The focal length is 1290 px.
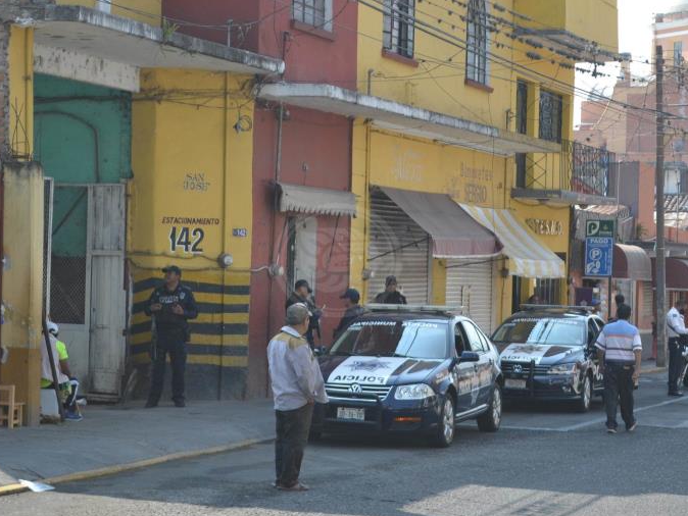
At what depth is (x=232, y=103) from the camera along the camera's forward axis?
19.2m

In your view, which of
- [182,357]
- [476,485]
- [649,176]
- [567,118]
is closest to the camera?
[476,485]

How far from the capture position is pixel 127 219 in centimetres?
1879

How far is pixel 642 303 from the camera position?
43238mm

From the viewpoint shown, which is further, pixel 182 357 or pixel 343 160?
pixel 343 160

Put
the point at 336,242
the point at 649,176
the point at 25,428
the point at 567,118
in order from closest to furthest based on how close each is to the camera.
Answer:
1. the point at 25,428
2. the point at 336,242
3. the point at 567,118
4. the point at 649,176

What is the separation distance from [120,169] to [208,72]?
6.29 ft

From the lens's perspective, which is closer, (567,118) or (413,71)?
(413,71)

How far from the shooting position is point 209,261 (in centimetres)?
1916

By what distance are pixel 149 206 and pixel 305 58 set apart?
3944 millimetres

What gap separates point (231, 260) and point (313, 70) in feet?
12.5

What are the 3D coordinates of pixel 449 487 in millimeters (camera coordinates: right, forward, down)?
(969, 11829, 2111)

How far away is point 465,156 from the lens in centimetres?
2758

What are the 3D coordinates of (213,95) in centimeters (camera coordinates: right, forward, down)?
(-192, 1909, -241)

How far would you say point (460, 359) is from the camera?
15.5 metres

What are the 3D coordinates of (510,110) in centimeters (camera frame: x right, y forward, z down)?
(381, 2946, -337)

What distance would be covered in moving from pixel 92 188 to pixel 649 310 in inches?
1147

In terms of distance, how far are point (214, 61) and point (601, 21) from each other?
52.3 feet

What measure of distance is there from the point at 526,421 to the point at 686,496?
7227 mm

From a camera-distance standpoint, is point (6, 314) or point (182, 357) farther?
point (182, 357)

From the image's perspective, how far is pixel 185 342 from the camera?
1803 cm

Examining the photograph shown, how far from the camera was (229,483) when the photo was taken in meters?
11.8

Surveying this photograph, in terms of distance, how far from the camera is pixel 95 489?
37.3ft
